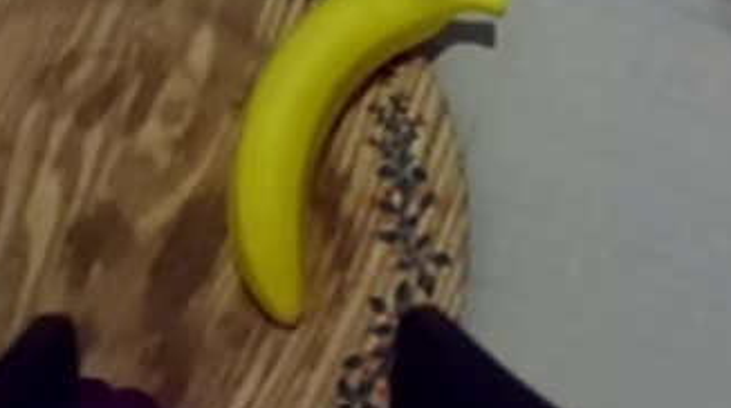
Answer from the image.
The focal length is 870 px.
- How far away from the viewer does the curved yellow banana seen at (308, 137) sit?
- 33 cm
- Tell me how far into the scene the spot at pixel (178, 240) sits, measured from the camera.
- 35 cm
- How much distance separates the camera from the spot at pixel (52, 247)?
- 35 cm
- Roughly how far is the spot at pixel (52, 247) from the curved yellow banana seen at (308, 137) in the actual scene?
- 12 cm
- Need depth of the spot at pixel (54, 256) from the camera.
- 35 cm
- Could you check if the spot at pixel (404, 90) is closer to the camera than 20 cm?
- no
- At what distance from the camera does the spot at pixel (474, 23) appear?
- 38 cm
